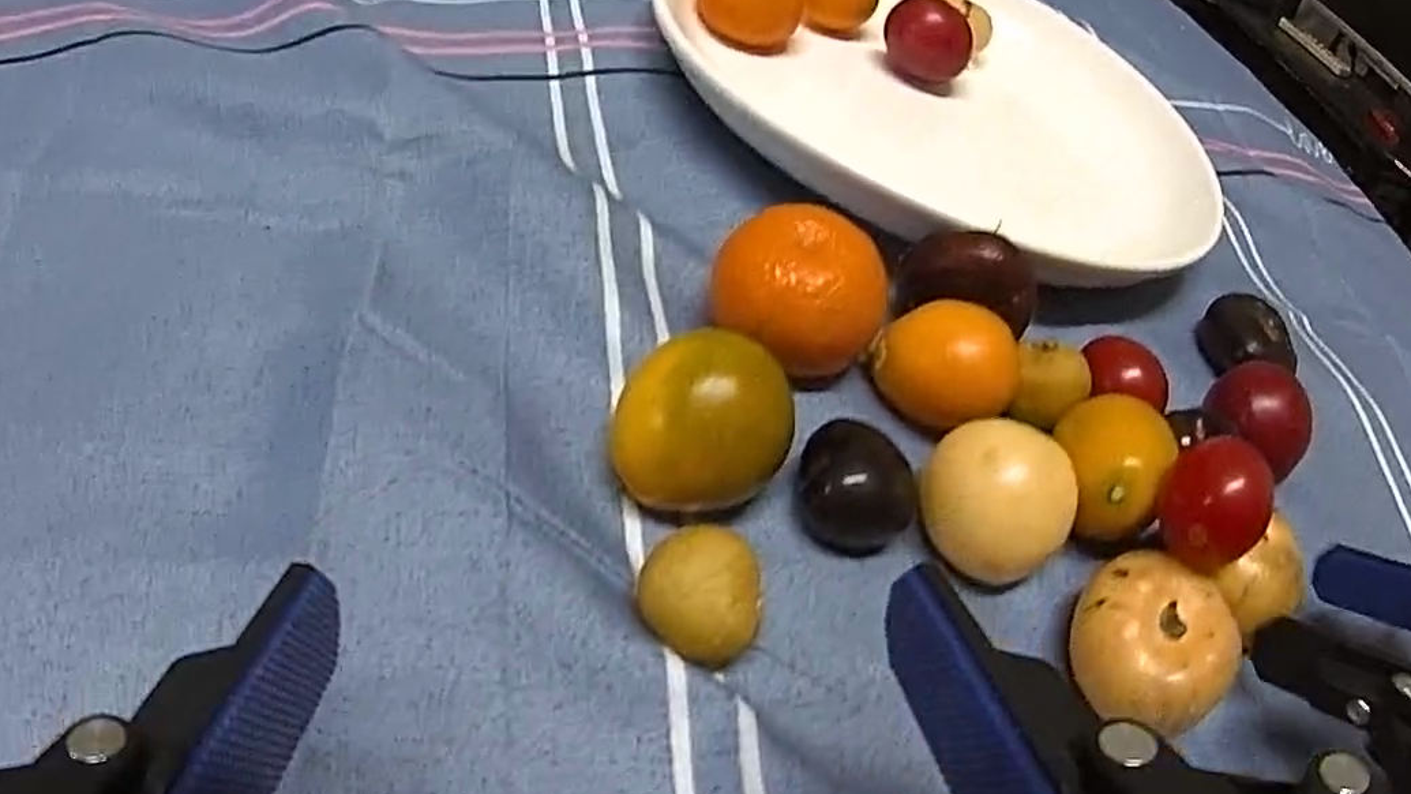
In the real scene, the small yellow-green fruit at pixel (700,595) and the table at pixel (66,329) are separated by 17.8cm, point to point.
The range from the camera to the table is 19.5cm.
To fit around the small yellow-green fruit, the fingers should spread 2.6cm.
